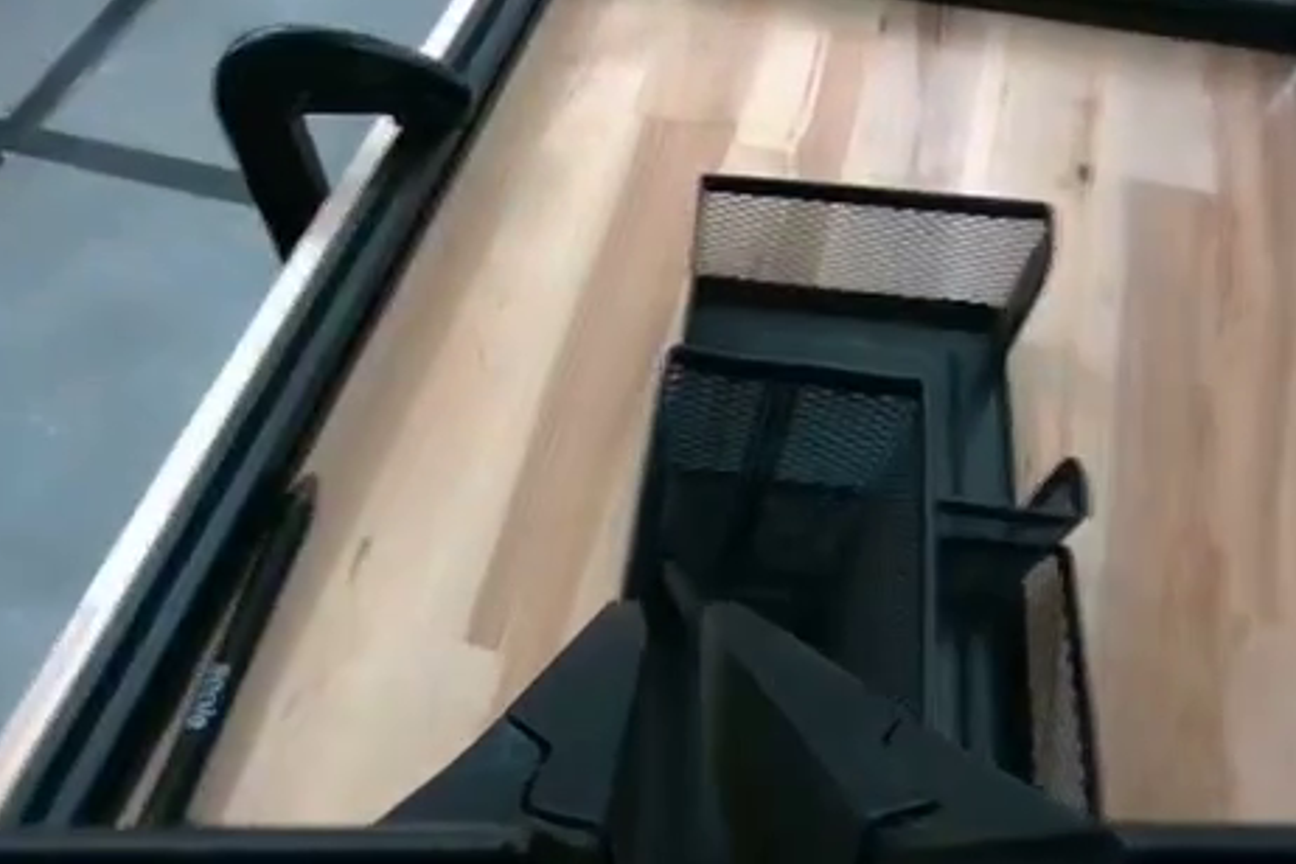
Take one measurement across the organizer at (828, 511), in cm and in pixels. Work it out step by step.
Real size ≈ 11.8 cm
Opposite edges: (628, 567), (1066, 551)
Size in the image = sqrt((1066 - 628)^2 + (567 - 551)^2) = 438 px
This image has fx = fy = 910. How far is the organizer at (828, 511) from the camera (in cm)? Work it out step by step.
Depth = focal length * real size / size in the image = 910 * 11.8 / 438 = 24.5 cm
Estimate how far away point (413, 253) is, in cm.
32.9
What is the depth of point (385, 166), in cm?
32.9
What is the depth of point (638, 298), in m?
0.32
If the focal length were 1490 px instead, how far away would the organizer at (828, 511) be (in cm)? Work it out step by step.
Depth = focal length * real size / size in the image = 1490 * 11.8 / 438 = 40.1 cm
